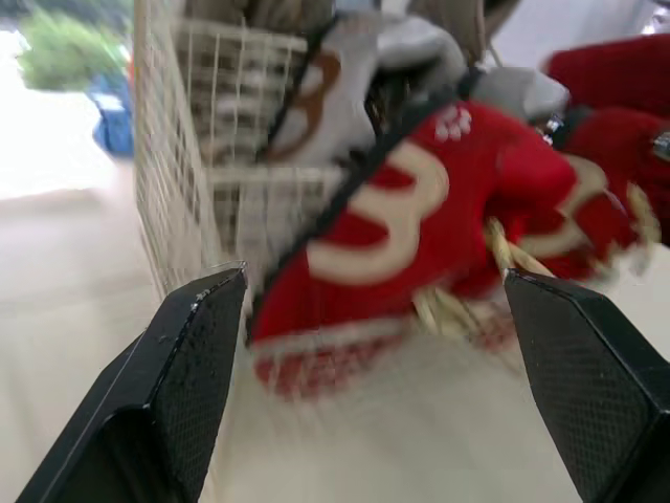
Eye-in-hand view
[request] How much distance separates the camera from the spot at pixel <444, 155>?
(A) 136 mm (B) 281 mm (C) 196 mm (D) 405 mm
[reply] A
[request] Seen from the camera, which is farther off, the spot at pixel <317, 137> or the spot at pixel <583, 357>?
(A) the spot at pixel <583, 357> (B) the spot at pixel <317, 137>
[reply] B
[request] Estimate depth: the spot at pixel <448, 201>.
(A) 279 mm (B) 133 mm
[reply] B
